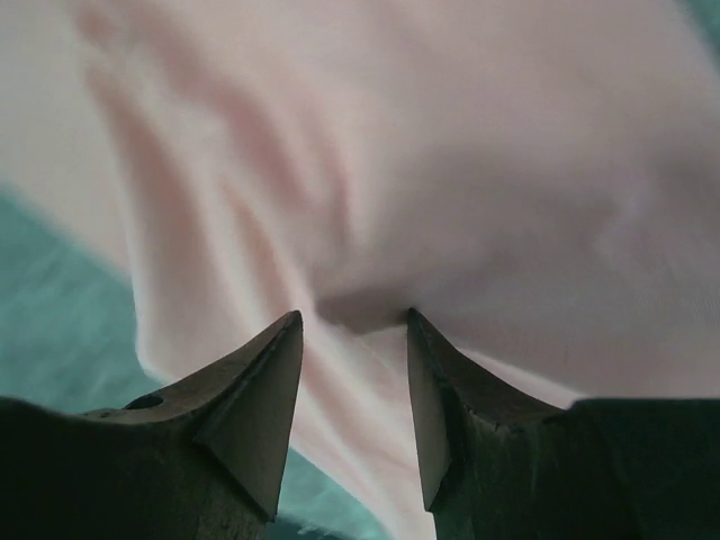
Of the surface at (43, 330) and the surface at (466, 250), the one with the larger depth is the surface at (43, 330).
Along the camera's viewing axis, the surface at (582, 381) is 0.137 metres out.
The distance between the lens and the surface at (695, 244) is 0.107 metres.
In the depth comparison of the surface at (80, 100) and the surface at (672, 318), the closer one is the surface at (672, 318).
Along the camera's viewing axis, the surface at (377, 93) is 0.116 metres out.
